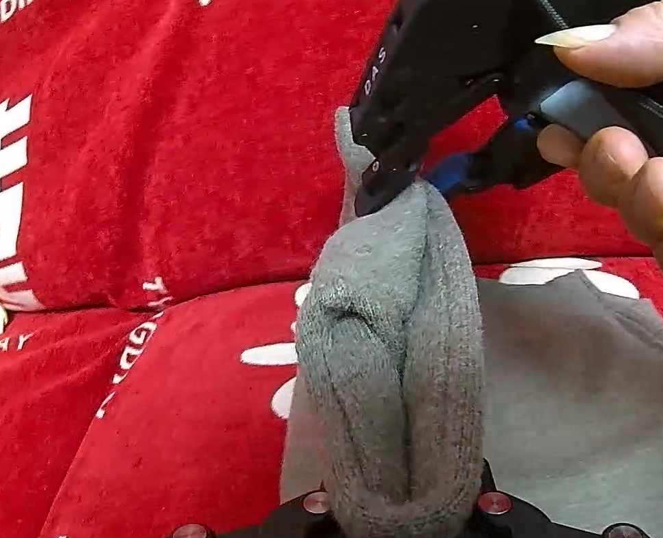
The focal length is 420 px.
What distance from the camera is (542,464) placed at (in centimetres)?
20.3

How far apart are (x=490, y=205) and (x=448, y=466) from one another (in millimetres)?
315

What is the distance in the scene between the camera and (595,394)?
0.762 feet

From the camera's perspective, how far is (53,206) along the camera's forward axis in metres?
0.39

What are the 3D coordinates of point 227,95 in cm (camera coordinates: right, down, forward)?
(-9.6, -15.3, 34.6)

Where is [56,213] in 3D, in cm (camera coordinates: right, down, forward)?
(-30.8, -6.8, 39.4)

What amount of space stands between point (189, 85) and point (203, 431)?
295 millimetres

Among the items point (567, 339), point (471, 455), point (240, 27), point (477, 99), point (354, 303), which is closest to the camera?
point (471, 455)

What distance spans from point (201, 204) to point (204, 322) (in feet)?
0.38

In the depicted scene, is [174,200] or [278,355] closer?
[278,355]

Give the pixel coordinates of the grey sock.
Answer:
[399,365]

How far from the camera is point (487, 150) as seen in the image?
184mm

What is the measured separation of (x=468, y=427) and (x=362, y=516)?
3.0cm

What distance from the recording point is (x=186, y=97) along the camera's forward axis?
13.91 inches

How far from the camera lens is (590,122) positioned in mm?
104

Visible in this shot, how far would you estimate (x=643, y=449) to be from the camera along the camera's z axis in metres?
0.19

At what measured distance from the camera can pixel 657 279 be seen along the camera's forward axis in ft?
1.13

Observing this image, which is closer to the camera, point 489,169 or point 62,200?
point 489,169
